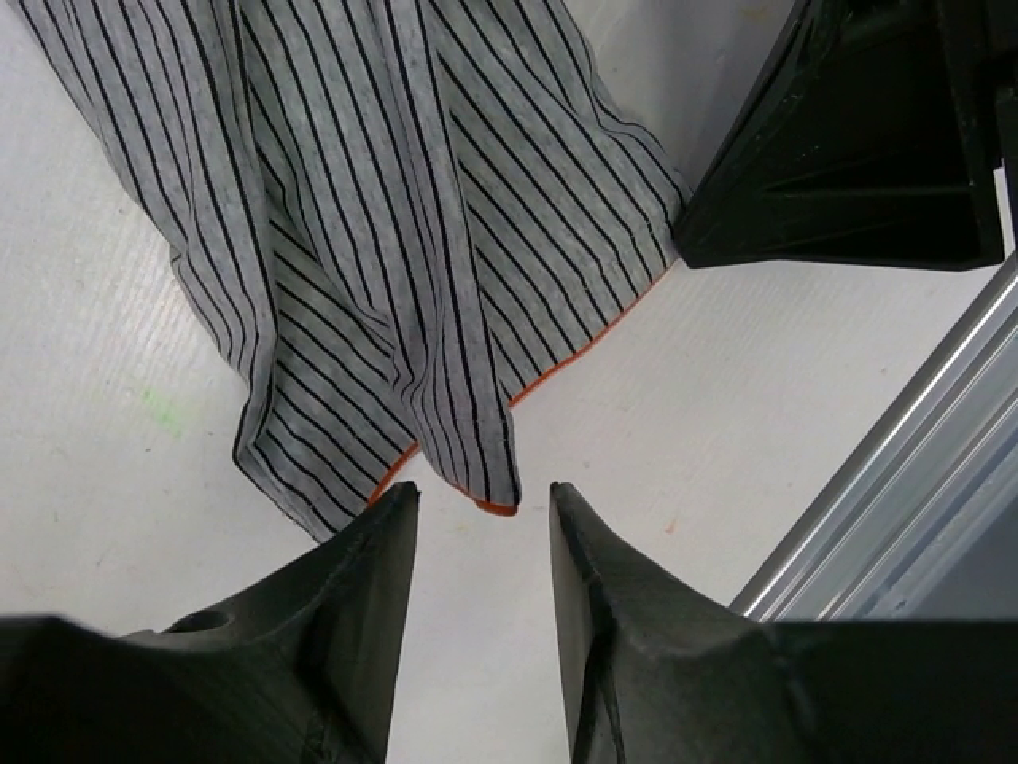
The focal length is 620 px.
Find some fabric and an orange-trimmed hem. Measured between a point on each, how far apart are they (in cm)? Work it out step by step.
Fabric: pixel (407, 202), depth ~ 16.5 cm
Orange-trimmed hem: pixel (411, 452), depth ~ 20.4 cm
Gap across the image ~ 7.1 cm
Depth gap = 20.4 - 16.5 = 3.9 cm
Total distance = sqrt(gap across the image**2 + depth gap**2) = sqrt(7.1**2 + 3.9**2) = 8.1 cm
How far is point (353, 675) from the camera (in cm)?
7.8
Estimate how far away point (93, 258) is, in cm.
16.6
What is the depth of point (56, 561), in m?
0.198
